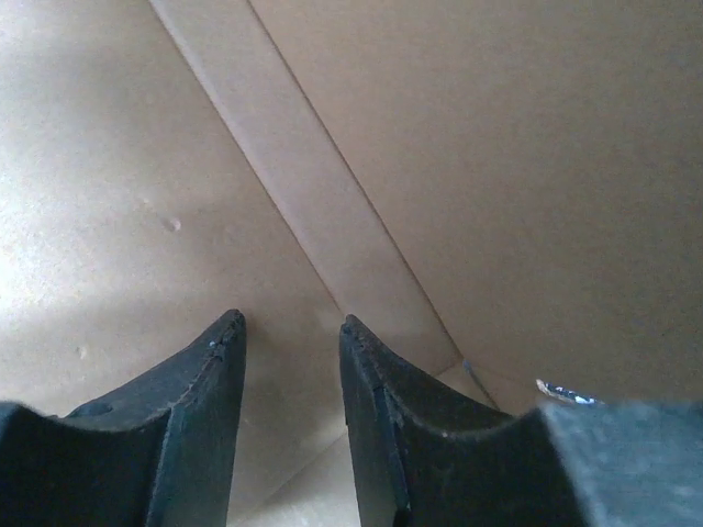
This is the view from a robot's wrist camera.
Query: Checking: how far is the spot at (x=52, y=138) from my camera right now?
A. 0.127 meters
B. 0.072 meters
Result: A
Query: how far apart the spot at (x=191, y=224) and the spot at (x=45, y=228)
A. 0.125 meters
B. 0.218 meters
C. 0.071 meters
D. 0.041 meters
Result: D
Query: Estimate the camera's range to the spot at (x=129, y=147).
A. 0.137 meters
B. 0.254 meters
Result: A
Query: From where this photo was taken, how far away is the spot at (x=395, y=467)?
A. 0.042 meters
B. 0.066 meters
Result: B
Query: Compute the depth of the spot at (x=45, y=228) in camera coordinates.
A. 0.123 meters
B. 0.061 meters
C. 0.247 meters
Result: A
